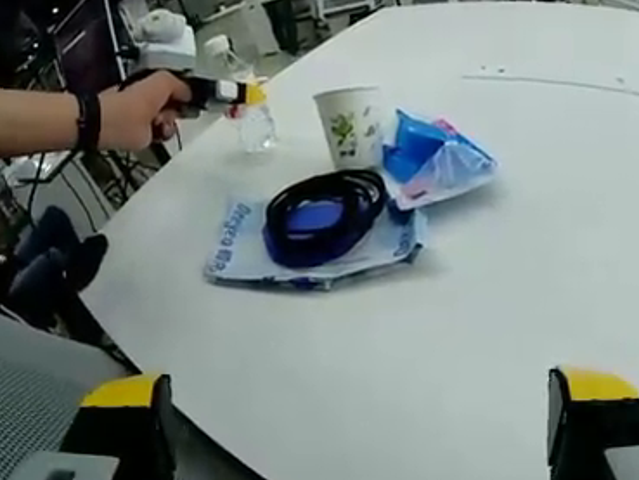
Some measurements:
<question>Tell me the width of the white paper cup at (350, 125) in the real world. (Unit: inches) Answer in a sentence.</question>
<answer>Width-wise, the white paper cup at (350, 125) comes in at 2.2 inches.</answer>
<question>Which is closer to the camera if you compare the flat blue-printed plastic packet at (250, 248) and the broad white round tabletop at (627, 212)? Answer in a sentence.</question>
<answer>In the comparison between the flat blue-printed plastic packet at (250, 248) and the broad white round tabletop at (627, 212), the closer to the camera is the broad white round tabletop.</answer>
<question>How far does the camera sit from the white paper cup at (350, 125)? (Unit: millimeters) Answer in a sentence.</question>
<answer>The camera sees the white paper cup at (350, 125) at a depth of 342 millimeters.</answer>
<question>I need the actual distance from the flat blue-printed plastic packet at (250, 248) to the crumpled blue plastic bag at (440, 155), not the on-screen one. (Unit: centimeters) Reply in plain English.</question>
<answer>Straight-line distance, the flat blue-printed plastic packet at (250, 248) to the crumpled blue plastic bag at (440, 155): 19.8 centimeters.</answer>
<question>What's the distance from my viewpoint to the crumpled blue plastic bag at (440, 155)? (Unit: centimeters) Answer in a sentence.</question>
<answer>The z-distance from the camera to the crumpled blue plastic bag at (440, 155) is 28.9 centimeters.</answer>
